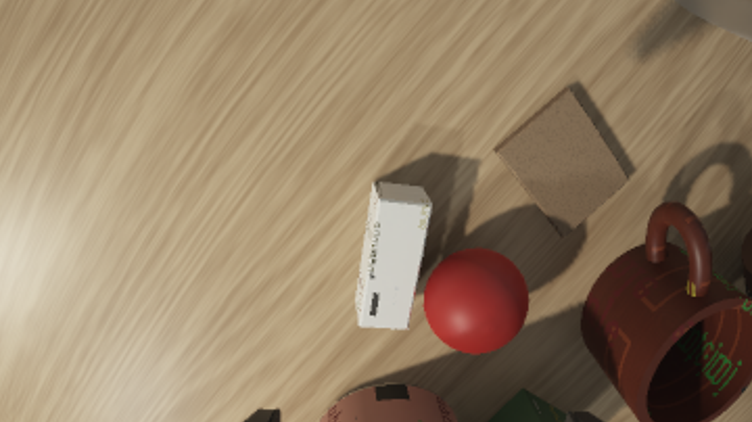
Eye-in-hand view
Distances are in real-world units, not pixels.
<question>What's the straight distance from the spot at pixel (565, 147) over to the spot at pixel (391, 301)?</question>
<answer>about 3.7 inches</answer>
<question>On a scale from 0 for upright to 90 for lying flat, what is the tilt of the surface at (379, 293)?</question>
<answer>about 90 degrees</answer>
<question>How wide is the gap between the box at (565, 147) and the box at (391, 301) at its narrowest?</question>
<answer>about 1.3 inches</answer>
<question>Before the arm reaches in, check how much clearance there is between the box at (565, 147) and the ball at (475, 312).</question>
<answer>about 1.0 inches</answer>
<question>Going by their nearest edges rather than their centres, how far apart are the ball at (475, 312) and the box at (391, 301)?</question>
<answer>about 0.2 inches</answer>
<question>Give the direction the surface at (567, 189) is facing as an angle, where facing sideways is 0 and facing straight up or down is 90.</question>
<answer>about 90 degrees</answer>
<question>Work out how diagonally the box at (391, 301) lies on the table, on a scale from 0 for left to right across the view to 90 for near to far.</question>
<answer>about 82 degrees</answer>
